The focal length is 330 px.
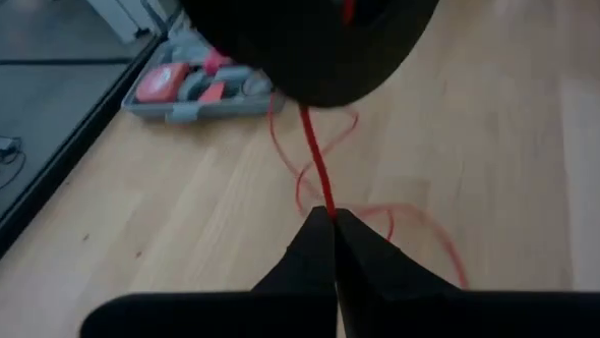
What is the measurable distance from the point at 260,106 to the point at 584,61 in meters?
0.286

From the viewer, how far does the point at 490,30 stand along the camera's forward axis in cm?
32.2

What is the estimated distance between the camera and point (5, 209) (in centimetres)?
34.5

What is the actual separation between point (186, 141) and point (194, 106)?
0.040 metres

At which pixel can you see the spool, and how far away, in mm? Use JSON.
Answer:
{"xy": [313, 33], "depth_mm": 61}

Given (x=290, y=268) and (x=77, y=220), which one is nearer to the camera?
(x=290, y=268)

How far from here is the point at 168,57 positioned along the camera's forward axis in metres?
0.427

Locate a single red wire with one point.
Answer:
[323,178]

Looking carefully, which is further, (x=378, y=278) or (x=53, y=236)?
(x=53, y=236)

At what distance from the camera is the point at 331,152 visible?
0.959 feet

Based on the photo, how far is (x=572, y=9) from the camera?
30.7cm

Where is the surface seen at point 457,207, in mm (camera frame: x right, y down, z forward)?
(112, 27, 232)

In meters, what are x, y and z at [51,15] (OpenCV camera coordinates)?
(-2.349, -1.446, 3.111)

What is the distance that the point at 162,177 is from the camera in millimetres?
334

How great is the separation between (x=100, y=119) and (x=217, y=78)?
166 mm

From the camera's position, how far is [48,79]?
2.375 meters

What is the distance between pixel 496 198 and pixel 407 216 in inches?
2.46

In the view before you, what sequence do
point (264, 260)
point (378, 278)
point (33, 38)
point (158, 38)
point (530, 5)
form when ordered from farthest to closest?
point (33, 38), point (158, 38), point (530, 5), point (264, 260), point (378, 278)

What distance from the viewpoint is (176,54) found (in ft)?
1.391
